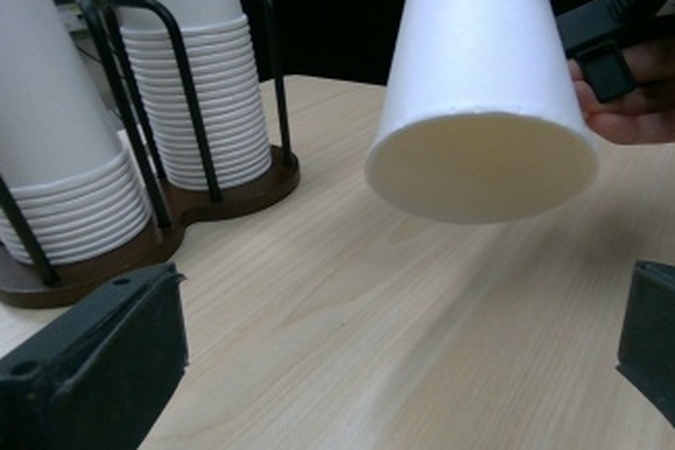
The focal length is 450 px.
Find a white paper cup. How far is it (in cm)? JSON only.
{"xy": [481, 158], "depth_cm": 14.5}
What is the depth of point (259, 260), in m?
0.253
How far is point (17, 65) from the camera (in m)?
0.193
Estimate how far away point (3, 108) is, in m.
0.195
